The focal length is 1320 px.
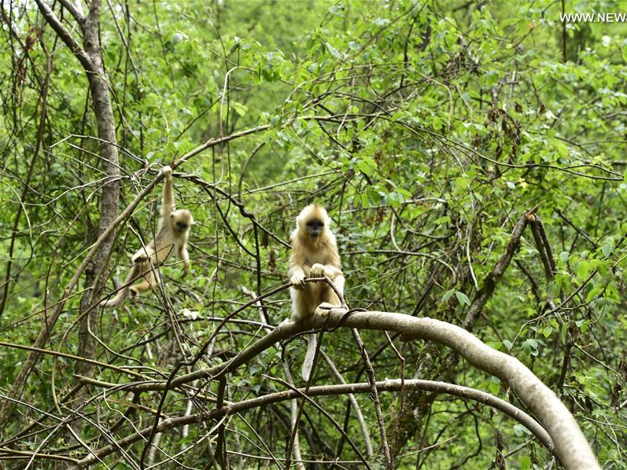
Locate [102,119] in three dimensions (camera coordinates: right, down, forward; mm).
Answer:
(-1663, -909, 10408)

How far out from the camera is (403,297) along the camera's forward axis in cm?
1536

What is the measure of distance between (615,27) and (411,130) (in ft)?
50.4

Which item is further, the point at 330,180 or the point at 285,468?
the point at 330,180

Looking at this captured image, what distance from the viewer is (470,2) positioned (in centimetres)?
1876

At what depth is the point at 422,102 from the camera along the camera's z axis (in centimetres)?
1283

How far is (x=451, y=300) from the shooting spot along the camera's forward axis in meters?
10.1

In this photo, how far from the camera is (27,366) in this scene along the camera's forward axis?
7.88 meters

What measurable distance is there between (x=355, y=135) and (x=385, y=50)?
2871mm

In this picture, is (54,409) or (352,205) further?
(352,205)

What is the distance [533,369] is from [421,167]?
2.51m

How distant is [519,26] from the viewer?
14119 millimetres

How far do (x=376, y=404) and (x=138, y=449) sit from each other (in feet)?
31.4

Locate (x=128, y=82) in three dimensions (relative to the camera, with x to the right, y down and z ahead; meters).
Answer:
(-2.12, -1.76, 15.16)

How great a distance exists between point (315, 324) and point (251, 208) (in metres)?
9.17

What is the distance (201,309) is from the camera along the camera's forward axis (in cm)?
1056

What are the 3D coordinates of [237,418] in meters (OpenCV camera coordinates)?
(-0.74, 1.79, 12.81)

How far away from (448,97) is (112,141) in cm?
487

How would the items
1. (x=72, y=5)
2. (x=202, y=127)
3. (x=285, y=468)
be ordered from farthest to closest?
(x=202, y=127) > (x=72, y=5) > (x=285, y=468)

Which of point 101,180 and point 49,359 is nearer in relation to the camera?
point 101,180

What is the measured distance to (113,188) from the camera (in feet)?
33.8

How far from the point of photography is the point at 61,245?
1335 cm

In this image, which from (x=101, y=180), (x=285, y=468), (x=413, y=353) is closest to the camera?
(x=285, y=468)
